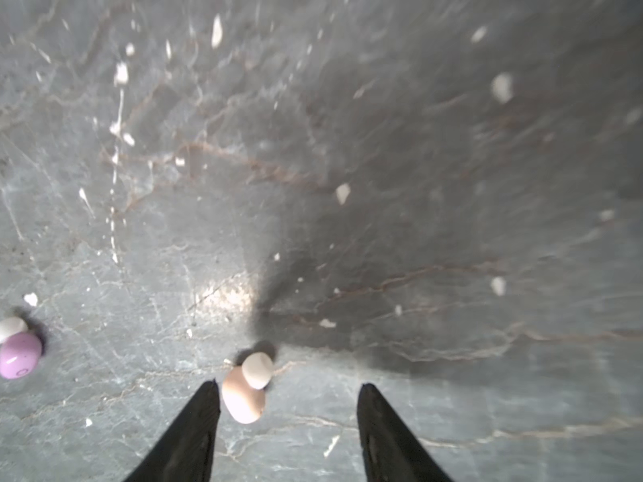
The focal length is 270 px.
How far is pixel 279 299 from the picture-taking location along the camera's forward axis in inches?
4.12

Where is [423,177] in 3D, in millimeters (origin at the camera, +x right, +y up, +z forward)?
(31, 19, 89)

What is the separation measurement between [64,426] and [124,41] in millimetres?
191

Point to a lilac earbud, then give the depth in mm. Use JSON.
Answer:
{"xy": [19, 355], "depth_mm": 112}

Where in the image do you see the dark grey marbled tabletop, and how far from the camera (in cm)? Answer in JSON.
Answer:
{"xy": [463, 209], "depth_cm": 9.1}

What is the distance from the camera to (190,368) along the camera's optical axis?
11.9 cm

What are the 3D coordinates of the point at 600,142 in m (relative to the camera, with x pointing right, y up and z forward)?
(0.076, 0.025, 0.083)

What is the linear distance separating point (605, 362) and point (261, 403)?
12.3 centimetres

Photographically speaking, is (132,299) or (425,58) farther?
(132,299)

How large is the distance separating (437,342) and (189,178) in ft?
0.351

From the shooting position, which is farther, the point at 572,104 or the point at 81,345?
the point at 81,345

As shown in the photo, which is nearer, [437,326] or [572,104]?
[572,104]

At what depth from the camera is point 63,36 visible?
8.3 cm

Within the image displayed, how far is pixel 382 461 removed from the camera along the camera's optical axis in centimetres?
6.5

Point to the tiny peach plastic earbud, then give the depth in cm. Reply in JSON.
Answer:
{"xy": [242, 400], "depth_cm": 10.6}

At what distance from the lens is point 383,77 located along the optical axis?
0.082m

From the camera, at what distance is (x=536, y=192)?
8.8cm

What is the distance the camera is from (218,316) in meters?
0.109

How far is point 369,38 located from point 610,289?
0.337ft

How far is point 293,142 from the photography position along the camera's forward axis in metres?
0.088
